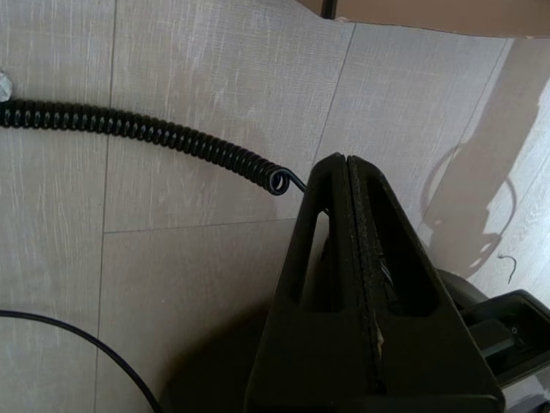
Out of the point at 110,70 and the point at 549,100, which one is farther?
the point at 549,100

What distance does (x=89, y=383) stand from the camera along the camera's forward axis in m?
0.537

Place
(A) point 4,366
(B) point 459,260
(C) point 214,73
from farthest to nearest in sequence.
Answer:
(B) point 459,260 > (A) point 4,366 > (C) point 214,73

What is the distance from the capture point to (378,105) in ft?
1.525

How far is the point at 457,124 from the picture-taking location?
1.727 feet

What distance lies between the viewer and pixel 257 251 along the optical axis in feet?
1.701

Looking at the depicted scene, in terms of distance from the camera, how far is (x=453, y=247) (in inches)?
26.61

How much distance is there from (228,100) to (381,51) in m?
0.153

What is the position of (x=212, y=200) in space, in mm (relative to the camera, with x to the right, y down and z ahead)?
(-60, -6, 454)

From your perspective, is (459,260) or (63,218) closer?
(63,218)

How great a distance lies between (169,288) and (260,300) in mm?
119

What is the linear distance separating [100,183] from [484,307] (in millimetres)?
367

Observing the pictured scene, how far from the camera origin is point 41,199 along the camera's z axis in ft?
1.268

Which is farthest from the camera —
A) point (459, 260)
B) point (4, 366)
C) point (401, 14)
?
point (459, 260)

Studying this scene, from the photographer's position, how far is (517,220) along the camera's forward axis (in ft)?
2.317

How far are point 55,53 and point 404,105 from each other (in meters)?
0.321

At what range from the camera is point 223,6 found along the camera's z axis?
13.85 inches

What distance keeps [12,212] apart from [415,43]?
1.249ft

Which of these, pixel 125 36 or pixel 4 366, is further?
pixel 4 366

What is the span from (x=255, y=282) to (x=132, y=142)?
232 mm

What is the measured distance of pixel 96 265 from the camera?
44.6 cm

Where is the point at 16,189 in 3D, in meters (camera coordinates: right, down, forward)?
(-0.199, -0.014, 0.373)

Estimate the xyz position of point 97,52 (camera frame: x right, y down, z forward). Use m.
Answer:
(-0.125, -0.110, 0.338)
